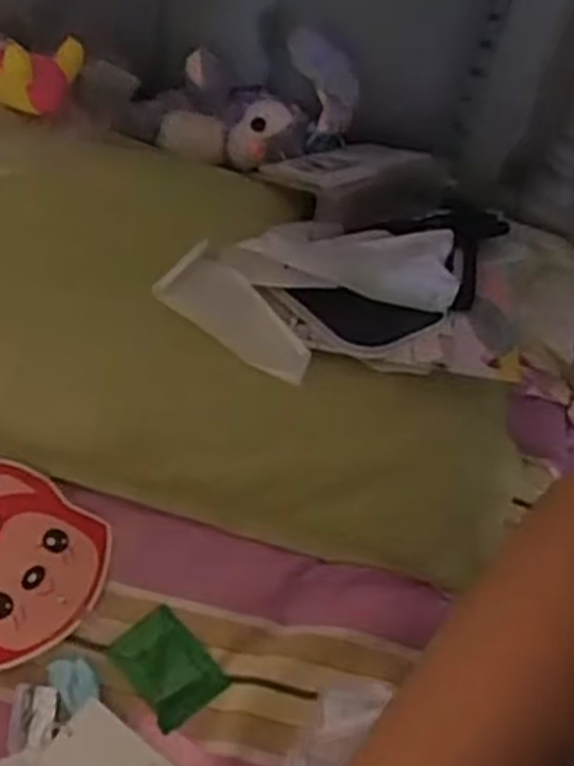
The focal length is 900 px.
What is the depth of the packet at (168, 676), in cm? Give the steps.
Opposite edges: (134, 623), (201, 710)
Physical size: about 8.9 cm
Size in pixels = sqrt((201 - 134)^2 + (710 - 623)^2) = 110 px
Depth = focal length * physical size / size in pixels = 900 * 8.9 / 110 = 72.8 cm
